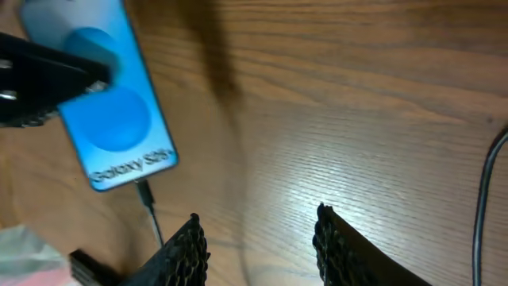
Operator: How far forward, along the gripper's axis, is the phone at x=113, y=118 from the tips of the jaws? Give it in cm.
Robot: 12.3 centimetres
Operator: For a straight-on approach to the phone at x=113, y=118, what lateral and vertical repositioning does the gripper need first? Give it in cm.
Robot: left by 11.2 centimetres and up by 0.2 centimetres
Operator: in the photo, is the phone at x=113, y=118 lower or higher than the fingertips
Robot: higher
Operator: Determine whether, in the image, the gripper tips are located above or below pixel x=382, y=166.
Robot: below
